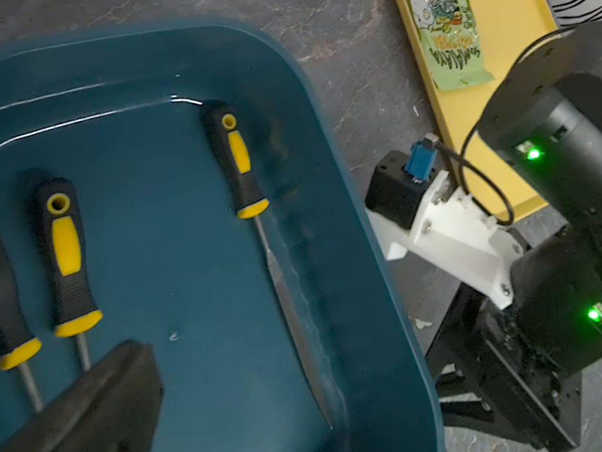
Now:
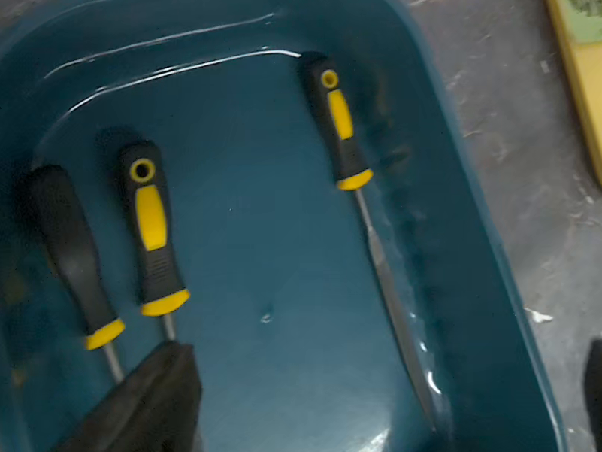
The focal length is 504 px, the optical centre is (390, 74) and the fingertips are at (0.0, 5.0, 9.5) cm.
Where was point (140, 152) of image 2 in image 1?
[55, 187]
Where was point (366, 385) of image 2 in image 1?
[268, 392]
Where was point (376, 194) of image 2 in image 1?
[272, 220]
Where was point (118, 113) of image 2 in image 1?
[35, 154]
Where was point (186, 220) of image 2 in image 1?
[99, 248]
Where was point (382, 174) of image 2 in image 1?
[277, 203]
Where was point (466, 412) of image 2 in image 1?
[359, 409]
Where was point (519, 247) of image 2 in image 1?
[401, 261]
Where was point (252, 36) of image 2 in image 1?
[158, 87]
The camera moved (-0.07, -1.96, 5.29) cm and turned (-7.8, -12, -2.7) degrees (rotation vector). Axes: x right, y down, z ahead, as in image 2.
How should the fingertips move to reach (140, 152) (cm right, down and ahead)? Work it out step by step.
Match in image 1: (55, 187)
Lens distortion: small
Without the rotation = (55, 187) rotated by (7.8, 12, 2.7) degrees = (192, 97)
Shift in y = 97 - 152 = -55 px
Pixels from centre = 97 - 74 = 23 px
Depth = (focal length × move down - pixels from centre × move ahead) / shift = (504 × (-1.96) - 23 × 5.29) / (-55) = (-987.84 - 121.67) / (-55) = -1109.51 / (-55) = 20.2 cm
Right of the camera ≈ -10.0 cm
Down from the camera ≈ 2.9 cm
Offset = (right, down, depth) - fingertips = (-10.0, 2.9, 20.2) - (0.0, 5.0, 9.5) = (-10.0, -2.1, 10.7) cm
Would closing now pinch that exact spot? no
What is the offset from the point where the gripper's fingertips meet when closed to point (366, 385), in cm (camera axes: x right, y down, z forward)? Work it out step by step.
Match in image 1: (268, 392)
Lens distortion: small
Without the rotation = (268, 392) rotated by (7.8, 12, 2.7) degrees = (369, 293)
Shift in y = 293 - 385 = -92 px
Pixels from centre = 293 - 74 = 219 px
Depth = (focal length × move down - pixels from centre × move ahead) / shift = (504 × (-1.96) - 219 × 5.29) / (-92) = (-987.84 - 1158.51) / (-92) = -2146.35 / (-92) = 23.3 cm
Right of the camera ≈ -1.1 cm
Down from the camera ≈ 13.4 cm
Offset = (right, down, depth) - fingertips = (-1.1, 13.4, 23.3) - (0.0, 5.0, 9.5) = (-1.1, 8.4, 13.8) cm
Would closing now pinch that exact spot? no
